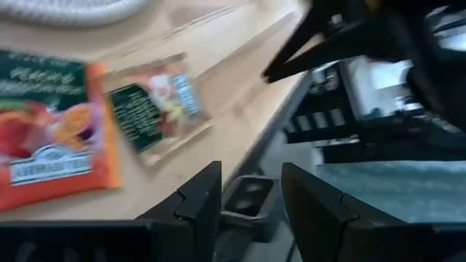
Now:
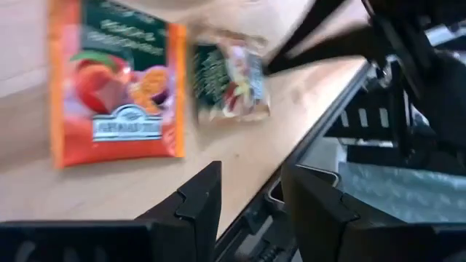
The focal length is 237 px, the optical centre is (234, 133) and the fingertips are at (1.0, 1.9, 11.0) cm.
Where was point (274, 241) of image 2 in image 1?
[230, 255]
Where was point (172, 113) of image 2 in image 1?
[101, 146]
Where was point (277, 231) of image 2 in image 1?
[234, 246]
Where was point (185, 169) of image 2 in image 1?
[125, 198]
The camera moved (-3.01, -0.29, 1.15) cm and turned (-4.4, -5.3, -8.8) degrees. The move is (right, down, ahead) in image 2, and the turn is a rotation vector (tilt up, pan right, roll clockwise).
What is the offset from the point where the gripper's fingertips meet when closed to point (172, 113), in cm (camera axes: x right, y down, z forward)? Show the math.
In image 1: (101, 146)
Lens distortion: small
With the camera's turn undone = (101, 146) rotated by (4.4, 5.3, 8.8) degrees = (129, 110)
Shift in x = 129 - 172 = -43 px
Pixels from centre = 129 - 234 = -105 px
Depth = (focal length * move right - pixels from centre * move ahead) / shift = (237 * (-3.01) - (-105) * 1.15) / (-43) = (-713.37 - (-120.75)) / (-43) = -592.62 / (-43) = 13.8 cm
Right of the camera = (x - centre x) * depth / focal length = (172 - 234) * 13.8 / 237 = -3.6 cm
Down from the camera = (y - centre y) * depth / focal length = (113 - 133) * 13.8 / 237 = -1.2 cm
Offset = (right, down, depth) - fingertips = (-3.6, -1.2, 13.8) - (1.0, 1.9, 11.0) = (-4.6, -3.1, 2.8) cm
Would closing now pinch that exact spot? no
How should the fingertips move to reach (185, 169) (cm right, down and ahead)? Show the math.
In image 1: (125, 198)
Lens distortion: small
With the camera's turn undone = (125, 198) rotated by (4.4, 5.3, 8.8) degrees = (145, 162)
Shift in x = 145 - 185 = -40 px
Pixels from centre = 145 - 234 = -89 px
Depth = (focal length * move right - pixels from centre * move ahead) / shift = (237 * (-3.01) - (-89) * 1.15) / (-40) = (-713.37 - (-102.35)) / (-40) = -611.02 / (-40) = 15.3 cm
Right of the camera = (x - centre x) * depth / focal length = (185 - 234) * 15.3 / 237 = -3.2 cm
Down from the camera = (y - centre y) * depth / focal length = (169 - 133) * 15.3 / 237 = 2.3 cm
Offset = (right, down, depth) - fingertips = (-3.2, 2.3, 15.3) - (1.0, 1.9, 11.0) = (-4.2, 0.4, 4.3) cm
Would closing now pinch that exact spot? no
